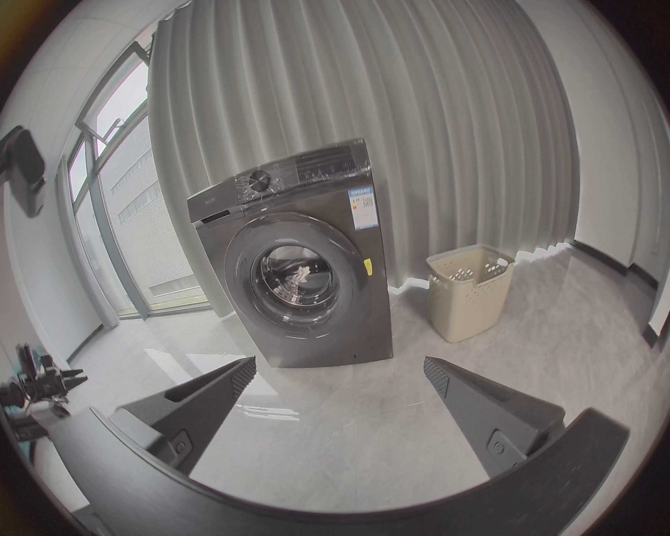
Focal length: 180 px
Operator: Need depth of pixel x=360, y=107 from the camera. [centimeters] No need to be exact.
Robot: 76
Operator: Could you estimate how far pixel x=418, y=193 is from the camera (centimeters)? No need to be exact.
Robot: 97
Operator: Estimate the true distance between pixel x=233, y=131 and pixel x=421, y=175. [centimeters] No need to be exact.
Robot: 109
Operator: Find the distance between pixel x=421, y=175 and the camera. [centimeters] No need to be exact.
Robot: 91
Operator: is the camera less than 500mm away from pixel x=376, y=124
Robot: No
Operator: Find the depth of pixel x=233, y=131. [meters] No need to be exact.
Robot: 0.78
